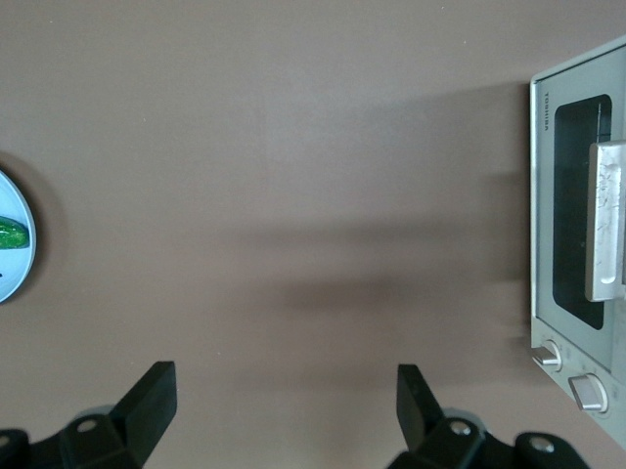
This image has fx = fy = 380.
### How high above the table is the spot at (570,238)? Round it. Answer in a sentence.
It's 4 inches up.

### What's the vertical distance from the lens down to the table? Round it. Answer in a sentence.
It's 20 inches up.

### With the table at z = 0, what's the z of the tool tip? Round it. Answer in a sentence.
The drop is 14 inches.

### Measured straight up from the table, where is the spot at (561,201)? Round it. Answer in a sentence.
It's 3 inches up.

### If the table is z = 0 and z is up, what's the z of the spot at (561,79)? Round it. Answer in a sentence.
Its height is 3 inches.

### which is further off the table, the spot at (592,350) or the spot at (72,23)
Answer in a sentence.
The spot at (592,350) is higher.

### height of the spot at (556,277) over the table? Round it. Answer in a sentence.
Its height is 3 inches.

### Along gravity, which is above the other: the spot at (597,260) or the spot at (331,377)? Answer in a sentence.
The spot at (597,260) is higher.

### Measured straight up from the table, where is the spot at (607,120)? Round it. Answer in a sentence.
Its height is 6 inches.

